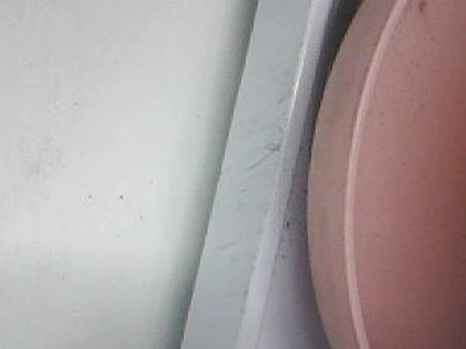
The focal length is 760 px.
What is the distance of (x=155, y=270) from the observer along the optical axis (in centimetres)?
26.6

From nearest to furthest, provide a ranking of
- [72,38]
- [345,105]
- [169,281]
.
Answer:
1. [345,105]
2. [72,38]
3. [169,281]

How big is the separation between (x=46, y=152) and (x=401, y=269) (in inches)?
5.07

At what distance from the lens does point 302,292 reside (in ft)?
0.818

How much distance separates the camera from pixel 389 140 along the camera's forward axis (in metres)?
0.259

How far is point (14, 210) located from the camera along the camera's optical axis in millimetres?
235

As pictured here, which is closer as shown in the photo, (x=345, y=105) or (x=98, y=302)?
(x=345, y=105)

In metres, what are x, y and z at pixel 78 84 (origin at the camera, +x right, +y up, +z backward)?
(-0.049, 0.029, -0.243)

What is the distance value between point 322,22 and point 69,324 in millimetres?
127

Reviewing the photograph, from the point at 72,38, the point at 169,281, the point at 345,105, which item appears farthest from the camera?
the point at 169,281

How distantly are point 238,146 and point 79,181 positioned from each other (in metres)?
0.053

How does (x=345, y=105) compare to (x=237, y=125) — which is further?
(x=237, y=125)

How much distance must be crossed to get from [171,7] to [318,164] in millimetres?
81

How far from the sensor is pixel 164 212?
0.266 metres

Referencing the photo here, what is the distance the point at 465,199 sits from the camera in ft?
0.934

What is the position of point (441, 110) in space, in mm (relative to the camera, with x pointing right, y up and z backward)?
(75, 23, -272)

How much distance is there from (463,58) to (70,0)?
13.9 centimetres

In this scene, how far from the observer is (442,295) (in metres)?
0.281

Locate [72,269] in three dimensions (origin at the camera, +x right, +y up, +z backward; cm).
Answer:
(-5.2, -3.1, -24.7)

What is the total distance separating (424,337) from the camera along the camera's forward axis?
10.87 inches

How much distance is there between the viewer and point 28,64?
0.765ft

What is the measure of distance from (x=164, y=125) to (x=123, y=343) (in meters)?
0.077

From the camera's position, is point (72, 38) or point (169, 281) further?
point (169, 281)
